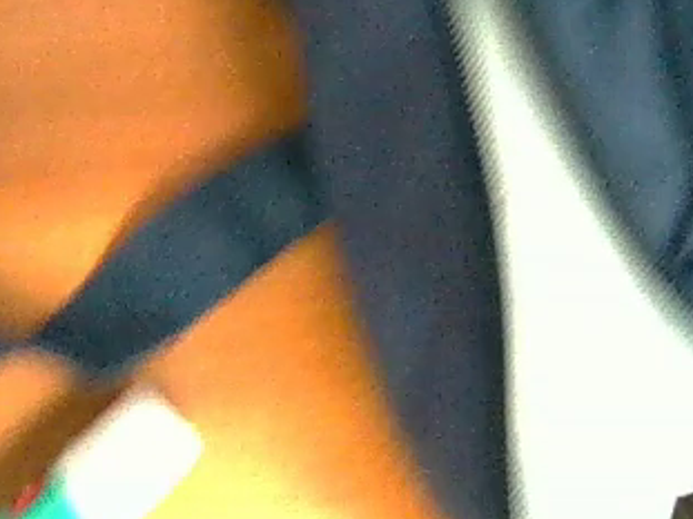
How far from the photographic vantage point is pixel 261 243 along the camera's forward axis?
192 mm

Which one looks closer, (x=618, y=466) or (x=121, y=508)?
(x=121, y=508)

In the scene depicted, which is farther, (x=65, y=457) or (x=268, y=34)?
(x=268, y=34)

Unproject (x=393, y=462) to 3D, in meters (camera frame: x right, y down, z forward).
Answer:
(0.011, 0.047, 0.206)

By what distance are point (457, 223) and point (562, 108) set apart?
0.033 meters

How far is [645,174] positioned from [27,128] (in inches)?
5.03

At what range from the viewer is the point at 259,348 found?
194mm

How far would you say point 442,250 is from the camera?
0.173 m

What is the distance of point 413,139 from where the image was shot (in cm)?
16.9

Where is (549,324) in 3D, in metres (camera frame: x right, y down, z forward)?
(0.042, 0.013, 0.186)

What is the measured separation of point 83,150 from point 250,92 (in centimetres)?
4.0

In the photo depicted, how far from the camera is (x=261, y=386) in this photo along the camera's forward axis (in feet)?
0.636

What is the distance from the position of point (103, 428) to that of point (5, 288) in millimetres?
35

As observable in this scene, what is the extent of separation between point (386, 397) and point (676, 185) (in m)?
0.075

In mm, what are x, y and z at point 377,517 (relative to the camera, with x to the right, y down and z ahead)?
(7, 60, 204)

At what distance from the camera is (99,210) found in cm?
18.0

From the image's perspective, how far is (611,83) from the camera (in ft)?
0.584

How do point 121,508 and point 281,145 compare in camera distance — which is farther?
point 281,145

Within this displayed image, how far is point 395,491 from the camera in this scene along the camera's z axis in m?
0.206

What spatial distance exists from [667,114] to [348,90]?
0.221 ft

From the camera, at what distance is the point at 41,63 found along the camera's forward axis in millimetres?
176
